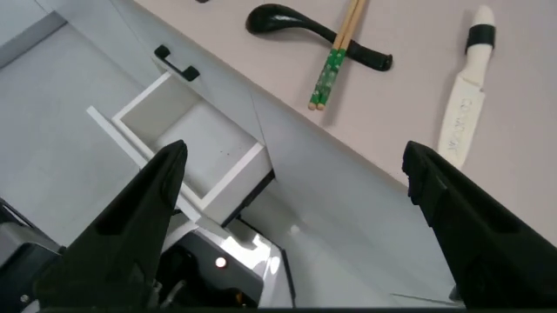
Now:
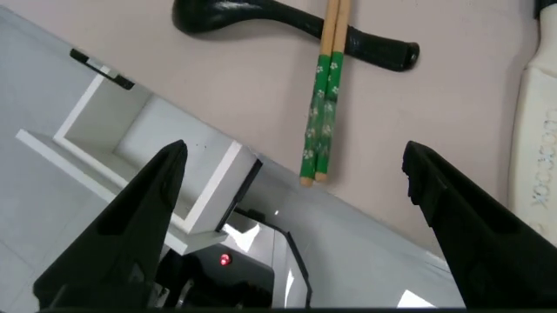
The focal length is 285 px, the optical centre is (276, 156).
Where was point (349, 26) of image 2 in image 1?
[352, 39]
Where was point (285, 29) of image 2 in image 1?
[314, 38]
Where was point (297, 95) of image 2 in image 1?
[314, 74]
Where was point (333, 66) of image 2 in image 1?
[338, 55]
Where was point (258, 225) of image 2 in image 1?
[257, 236]
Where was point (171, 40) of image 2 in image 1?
[242, 34]
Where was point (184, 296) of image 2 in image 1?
[174, 295]
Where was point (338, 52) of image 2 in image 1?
[343, 49]
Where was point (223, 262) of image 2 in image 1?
[219, 265]
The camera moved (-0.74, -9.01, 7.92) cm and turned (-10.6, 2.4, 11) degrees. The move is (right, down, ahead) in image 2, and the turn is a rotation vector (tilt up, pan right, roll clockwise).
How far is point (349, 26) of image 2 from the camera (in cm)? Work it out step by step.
In image 1: (352, 39)
Lens distortion: small
Without the rotation = (352, 39) rotated by (10.6, -2.4, -11) degrees = (315, -40)
Disparity in y = -40 - 26 = -66 px
Pixels from centre = -40 - 156 = -196 px
Depth = (focal length * move down - pixels from centre * move ahead) / disparity = (285 * (-9.01) - (-196) * 7.92) / (-66) = (-2567.85 - (-1552.32)) / (-66) = -1015.53 / (-66) = 15.4 cm
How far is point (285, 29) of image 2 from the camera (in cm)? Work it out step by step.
In image 1: (314, 38)
Lens distortion: small
Without the rotation = (314, 38) rotated by (10.6, -2.4, -11) degrees = (274, -34)
Disparity in y = -34 - 29 = -63 px
Pixels from centre = -34 - 156 = -190 px
Depth = (focal length * move down - pixels from centre * move ahead) / disparity = (285 * (-9.01) - (-190) * 7.92) / (-63) = (-2567.85 - (-1504.8)) / (-63) = -1063.05 / (-63) = 16.9 cm
